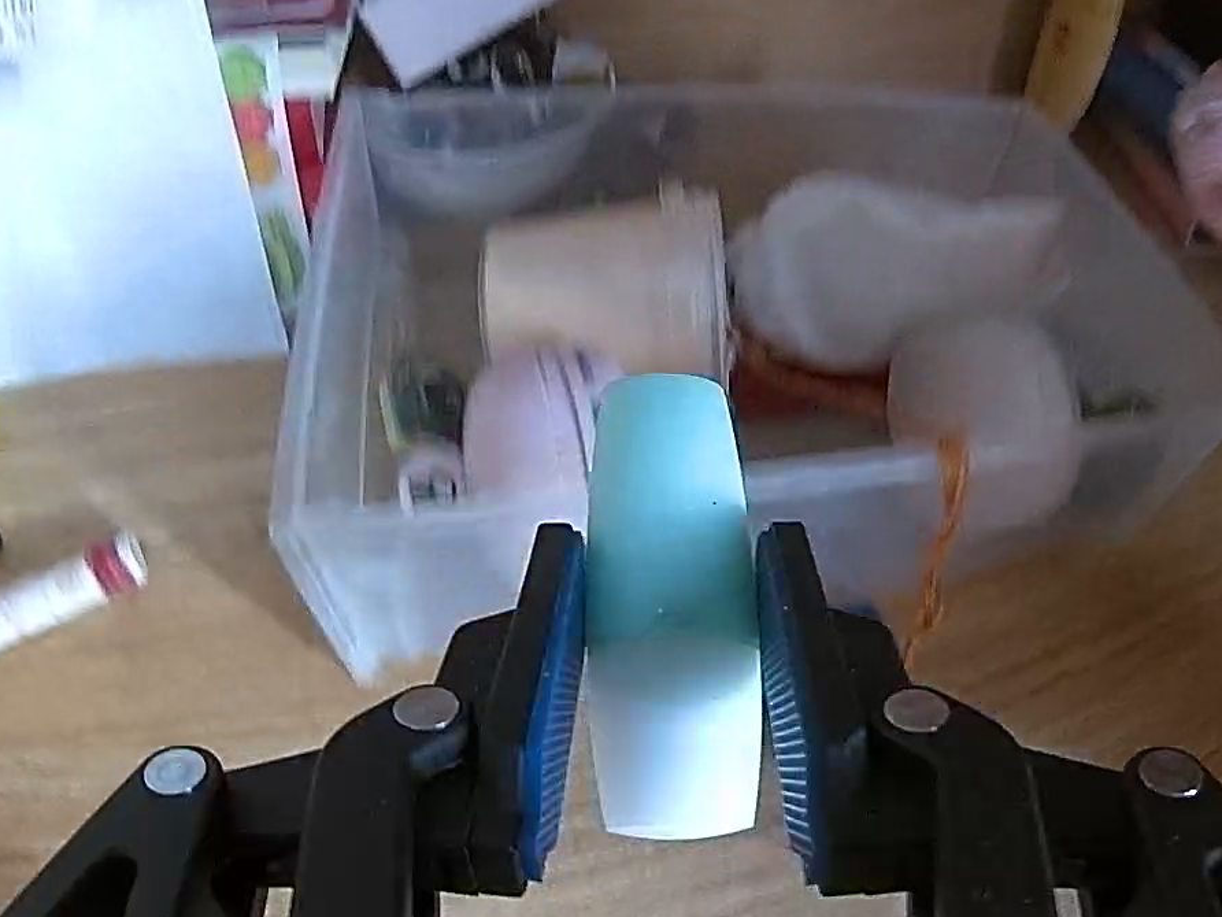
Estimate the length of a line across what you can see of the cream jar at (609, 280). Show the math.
Real span ≈ 6.8 cm
Edges: (478, 276), (726, 284)
Span in the image = √((726 - 478)² + (284 - 276)²) = 248 px
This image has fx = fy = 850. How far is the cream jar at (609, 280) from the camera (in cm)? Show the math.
Depth = focal length · real span / span in the image = 850 · 6.8 / 248 = 23.3 cm
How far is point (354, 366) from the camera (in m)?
0.216
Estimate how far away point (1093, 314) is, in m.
0.271
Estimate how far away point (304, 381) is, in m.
0.168
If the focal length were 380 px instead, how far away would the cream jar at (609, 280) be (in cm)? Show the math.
Depth = focal length · real span / span in the image = 380 · 6.8 / 248 = 10.4 cm
